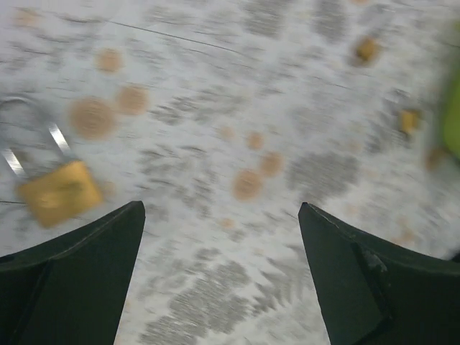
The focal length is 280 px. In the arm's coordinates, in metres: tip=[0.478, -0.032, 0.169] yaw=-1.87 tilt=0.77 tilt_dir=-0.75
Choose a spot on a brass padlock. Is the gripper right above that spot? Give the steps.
Brass padlock: pixel (66, 192)
Spot straight below the gripper: (163, 164)
Offset right in the picture ≈ -0.090 m
Offset up in the picture ≈ -0.017 m
Picture right, in the arm's axes = (cos(yaw), sin(yaw)) = (cos(-1.87), sin(-1.87)) = (-0.295, -0.956)
Picture up, in the arm's axes = (-sin(yaw), cos(yaw)) = (0.956, -0.295)
Move = offset right × picture right + offset up × picture up = -0.090 × (-0.295, -0.956) + (-0.017) × (0.956, -0.295) = (0.010, 0.091) m
New position = tip + move = (0.478, -0.032) + (0.010, 0.091) = (0.488, 0.059) m
Distance to move = √(0.010² + 0.091²) = 0.092 m
Lined up (within 0.02 m)? 0.092 ≥ 0.02, so no
